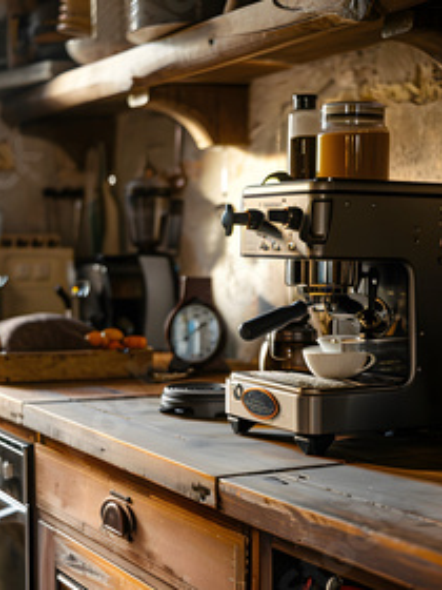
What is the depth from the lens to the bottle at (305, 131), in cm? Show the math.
Opposite edges: (305, 93), (302, 179)
Physical size across the line of sight: about 15.8 cm
Size in pixels = sqrt((305 - 302)^2 + (179 - 93)^2) = 86 px
Focal length: about 1000 px
Distance from the camera = focal length * physical size / size in pixels = 1000 * 15.8 / 86 = 183.7 cm
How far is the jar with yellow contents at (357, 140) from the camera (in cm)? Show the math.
Opposite edges: (352, 100), (352, 180)
Physical size across the line of sight: about 13.7 cm
Size in pixels = 180 - 100 = 80 px
Distance from the camera = focal length * physical size / size in pixels = 1000 * 13.7 / 80 = 171.2 cm
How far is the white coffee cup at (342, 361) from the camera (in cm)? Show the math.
Opposite edges: (302, 353), (373, 360)
Physical size across the line of sight: about 11.9 cm
Size in pixels = sqrt((373 - 302)^2 + (360 - 353)^2) = 71 px
Distance from the camera = focal length * physical size / size in pixels = 1000 * 11.9 / 71 = 167.6 cm
